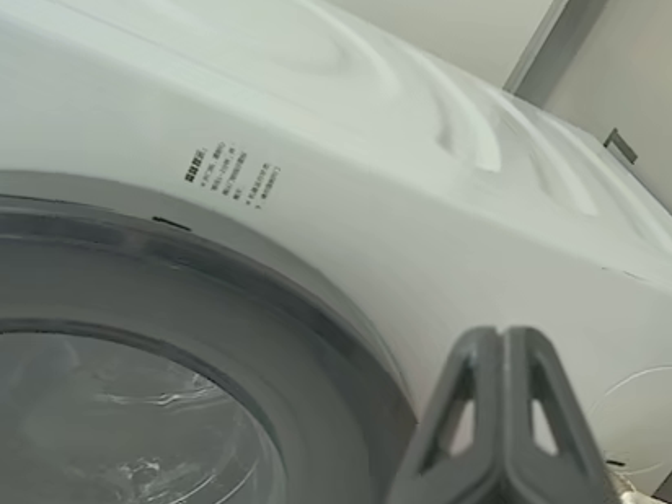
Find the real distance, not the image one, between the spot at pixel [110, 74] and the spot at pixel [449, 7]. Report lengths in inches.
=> 26.7 inches
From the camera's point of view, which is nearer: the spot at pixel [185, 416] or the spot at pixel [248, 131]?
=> the spot at pixel [248, 131]
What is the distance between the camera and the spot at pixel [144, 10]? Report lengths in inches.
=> 21.1 inches
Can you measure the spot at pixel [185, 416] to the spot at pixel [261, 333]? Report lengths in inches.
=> 5.4 inches
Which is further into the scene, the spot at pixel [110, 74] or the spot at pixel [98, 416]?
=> the spot at pixel [98, 416]
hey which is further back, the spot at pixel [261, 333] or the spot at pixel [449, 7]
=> the spot at pixel [449, 7]
